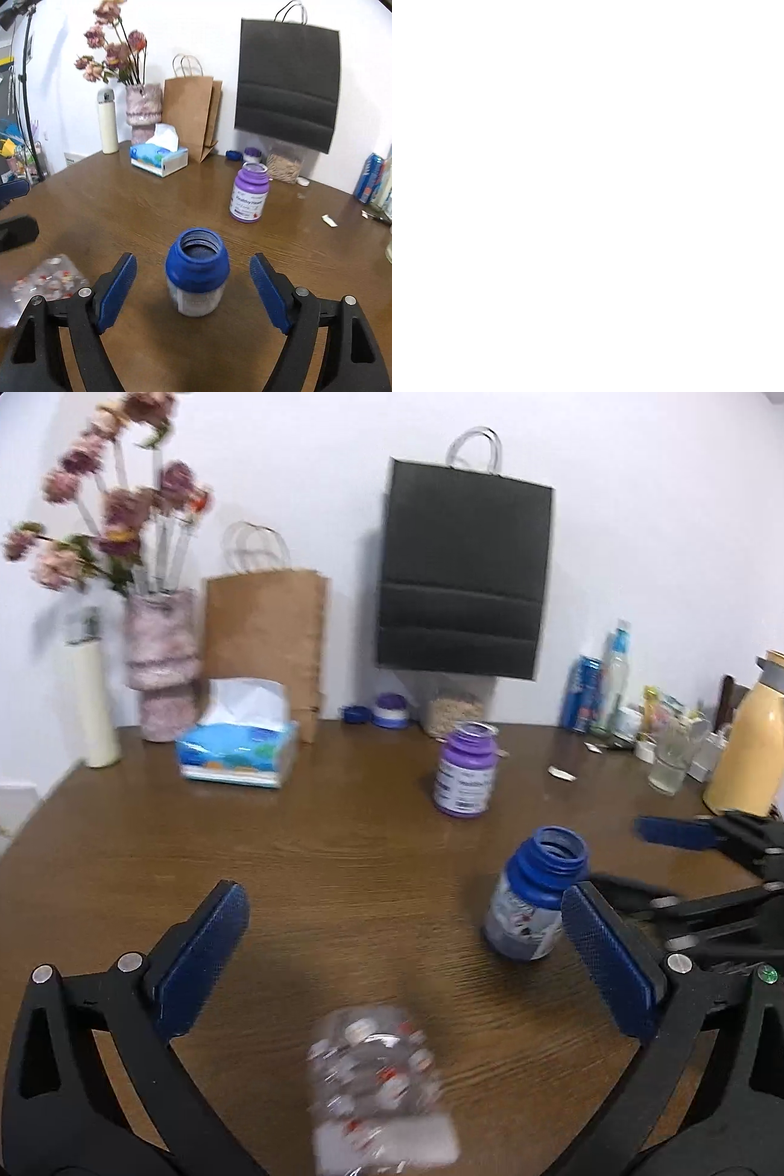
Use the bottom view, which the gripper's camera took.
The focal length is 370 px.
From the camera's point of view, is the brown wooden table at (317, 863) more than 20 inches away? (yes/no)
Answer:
no
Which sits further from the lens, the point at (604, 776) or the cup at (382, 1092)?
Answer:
Of the cup at (382, 1092) and the point at (604, 776), the more distant from the viewpoint is the point at (604, 776).
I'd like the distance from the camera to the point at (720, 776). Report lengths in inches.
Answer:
The camera is separated from the point at (720, 776) by 18 inches.
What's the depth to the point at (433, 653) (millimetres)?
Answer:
The camera is separated from the point at (433, 653) by 514 millimetres.
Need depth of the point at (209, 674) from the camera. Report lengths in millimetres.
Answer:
The point at (209, 674) sits 532 millimetres from the camera.
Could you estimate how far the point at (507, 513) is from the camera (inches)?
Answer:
The point at (507, 513) has a depth from the camera of 16 inches.
